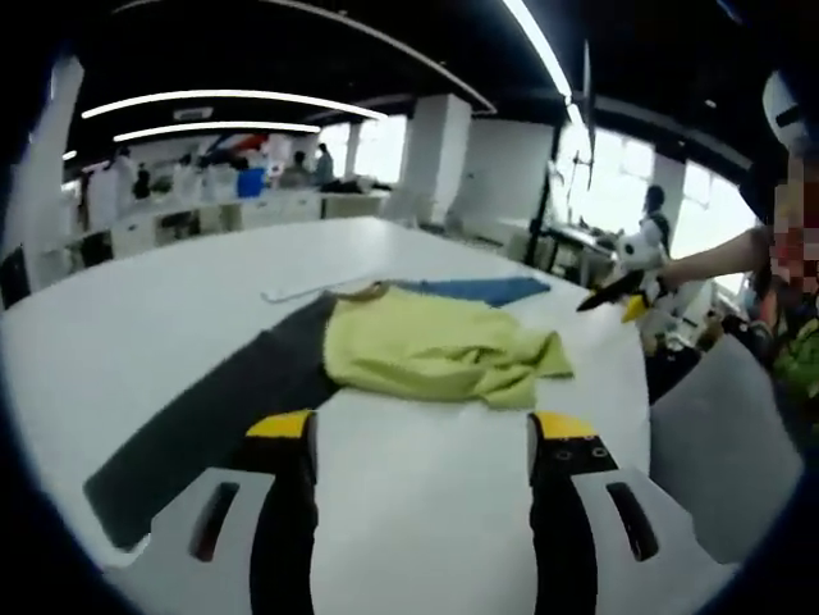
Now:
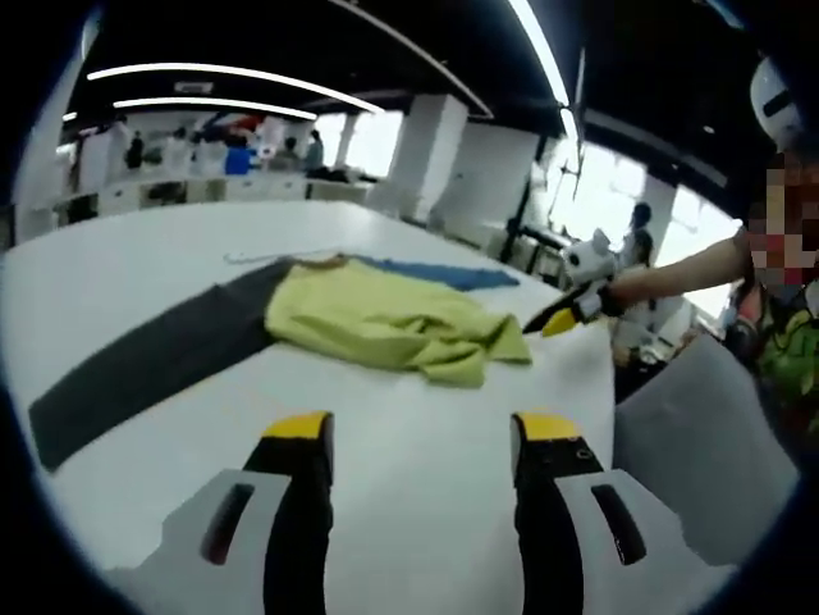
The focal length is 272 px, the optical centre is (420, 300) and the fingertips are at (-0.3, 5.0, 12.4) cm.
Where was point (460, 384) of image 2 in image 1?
[517, 406]
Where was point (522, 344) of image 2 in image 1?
[565, 359]
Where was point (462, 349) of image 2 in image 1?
[515, 373]
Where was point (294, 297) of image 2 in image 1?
[345, 337]
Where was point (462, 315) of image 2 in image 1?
[510, 339]
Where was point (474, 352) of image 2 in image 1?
[526, 375]
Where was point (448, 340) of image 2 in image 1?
[501, 366]
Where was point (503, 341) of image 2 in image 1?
[548, 358]
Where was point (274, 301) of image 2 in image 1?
[328, 345]
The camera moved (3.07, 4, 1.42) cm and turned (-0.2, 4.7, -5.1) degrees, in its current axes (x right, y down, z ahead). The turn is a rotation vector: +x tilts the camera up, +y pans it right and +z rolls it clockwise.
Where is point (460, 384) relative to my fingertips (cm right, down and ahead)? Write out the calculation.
In image 1: (517, 406)
Lens distortion: too large to triangulate
Depth ≈ 27.0 cm
Right of the camera ≈ 4.2 cm
Down from the camera ≈ 8.6 cm
From the fingertips = (right, down, depth) − fingertips = (4.2, 8.6, 27.0) − (-0.3, 5.0, 12.4) = (4.5, 3.6, 14.6) cm
Is that point where the fingertips would close? no
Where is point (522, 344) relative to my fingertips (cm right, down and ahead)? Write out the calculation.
In image 1: (565, 359)
Lens distortion: too large to triangulate
Depth ≈ 34.2 cm
Right of the camera ≈ 13.7 cm
Down from the camera ≈ 5.8 cm
From the fingertips = (right, down, depth) − fingertips = (13.7, 5.8, 34.2) − (-0.3, 5.0, 12.4) = (14.0, 0.8, 21.8) cm
Is that point where the fingertips would close? no
